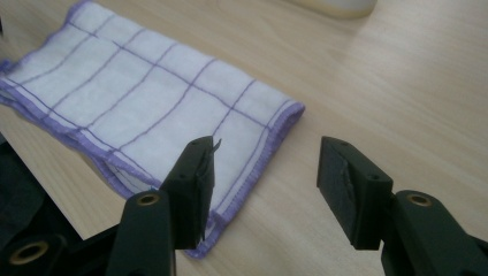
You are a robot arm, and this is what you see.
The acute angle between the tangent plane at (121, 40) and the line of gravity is 76 deg.
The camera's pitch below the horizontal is 58 deg.
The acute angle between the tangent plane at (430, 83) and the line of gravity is 90 deg.
